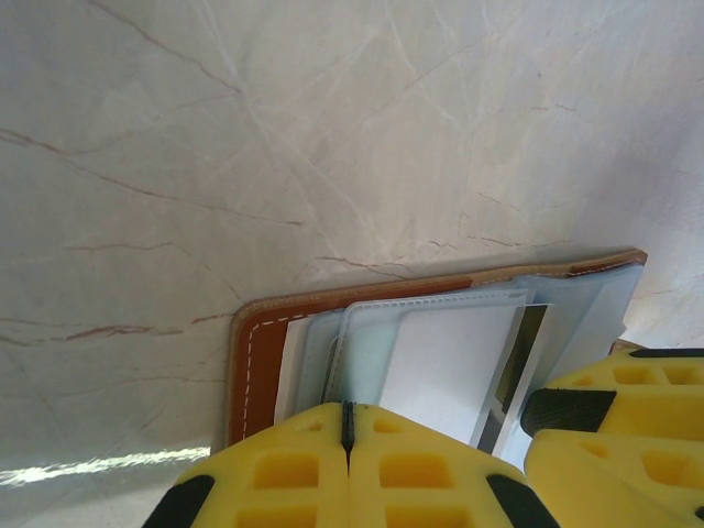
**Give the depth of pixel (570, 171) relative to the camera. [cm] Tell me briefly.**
Pixel (570, 171) appears at a camera distance of 11.2cm.

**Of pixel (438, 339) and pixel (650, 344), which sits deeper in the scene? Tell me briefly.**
Comparing pixel (438, 339) with pixel (650, 344), the object at greater depth is pixel (650, 344).

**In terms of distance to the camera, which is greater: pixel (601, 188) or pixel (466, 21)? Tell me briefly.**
As for pixel (601, 188) and pixel (466, 21), the farther away is pixel (601, 188).

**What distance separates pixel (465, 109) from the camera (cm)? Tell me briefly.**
The range from the camera to pixel (465, 109) is 8.3cm.

